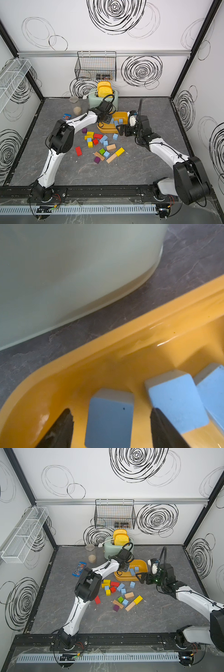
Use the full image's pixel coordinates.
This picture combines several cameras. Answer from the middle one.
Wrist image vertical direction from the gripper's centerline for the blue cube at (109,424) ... down
